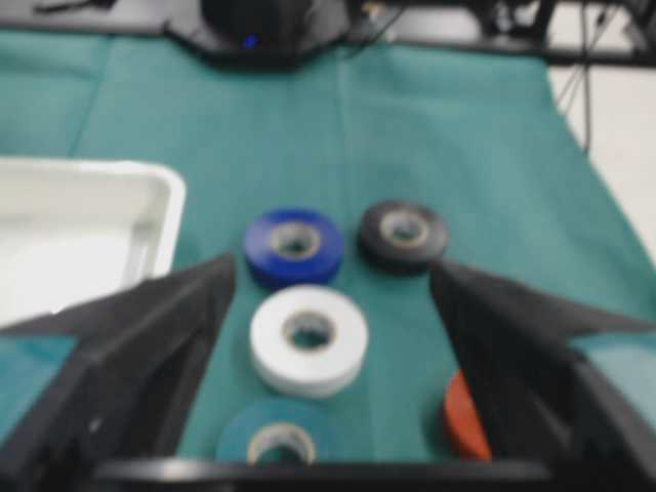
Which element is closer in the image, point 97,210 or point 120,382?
point 120,382

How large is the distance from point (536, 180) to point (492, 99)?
13.9 centimetres

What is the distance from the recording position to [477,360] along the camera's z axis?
0.138m

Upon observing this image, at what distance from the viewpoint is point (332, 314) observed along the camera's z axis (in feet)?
1.439

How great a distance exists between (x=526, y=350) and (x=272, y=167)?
0.486 m

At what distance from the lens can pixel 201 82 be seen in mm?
674

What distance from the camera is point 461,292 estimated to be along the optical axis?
0.469 ft

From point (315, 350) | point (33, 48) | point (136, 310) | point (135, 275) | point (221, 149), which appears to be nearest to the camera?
point (136, 310)

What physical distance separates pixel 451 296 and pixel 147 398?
0.071 meters

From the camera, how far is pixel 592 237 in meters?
0.550

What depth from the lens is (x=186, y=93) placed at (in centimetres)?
65.6

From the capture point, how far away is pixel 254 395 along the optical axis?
0.411 m

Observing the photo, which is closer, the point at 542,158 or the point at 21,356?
the point at 21,356

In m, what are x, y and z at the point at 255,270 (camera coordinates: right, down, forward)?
(-0.044, 0.021, 0.470)

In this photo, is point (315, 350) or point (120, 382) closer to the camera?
point (120, 382)

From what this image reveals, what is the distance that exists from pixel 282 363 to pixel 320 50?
42.7cm

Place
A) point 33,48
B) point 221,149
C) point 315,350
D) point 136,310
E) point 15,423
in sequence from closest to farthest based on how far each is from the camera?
point 15,423 < point 136,310 < point 315,350 < point 221,149 < point 33,48

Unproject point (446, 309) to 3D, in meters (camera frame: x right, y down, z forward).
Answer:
(0.031, 0.016, 0.158)

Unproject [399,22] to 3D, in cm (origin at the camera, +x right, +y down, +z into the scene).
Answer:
(10.1, -27.0, 80.2)

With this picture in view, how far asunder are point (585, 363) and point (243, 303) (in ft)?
1.258

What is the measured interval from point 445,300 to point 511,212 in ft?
1.415

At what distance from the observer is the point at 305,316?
1.450 feet

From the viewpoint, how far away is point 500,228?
548 mm
